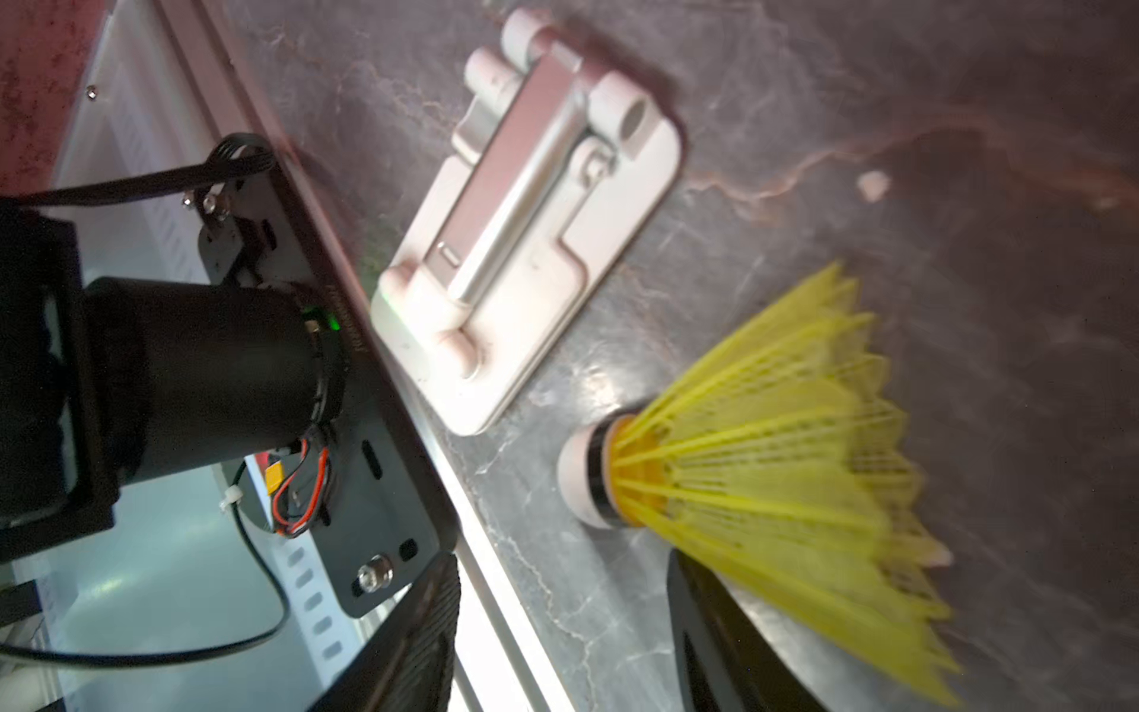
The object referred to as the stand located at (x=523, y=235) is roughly 10.9 centimeters long.
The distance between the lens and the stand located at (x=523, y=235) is 11.8 centimeters.
